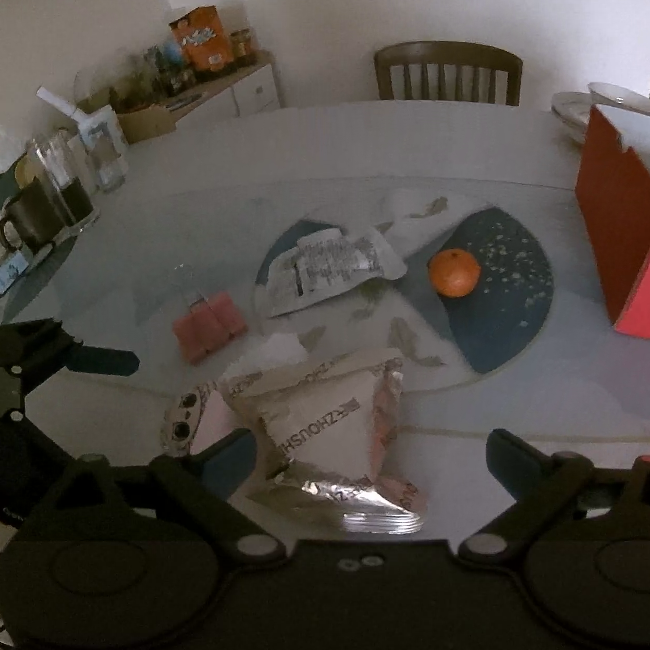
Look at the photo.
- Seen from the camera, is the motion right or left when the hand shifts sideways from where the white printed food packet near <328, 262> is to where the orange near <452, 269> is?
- Right
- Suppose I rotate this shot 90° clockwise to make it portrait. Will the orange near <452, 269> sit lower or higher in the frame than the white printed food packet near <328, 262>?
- Lower
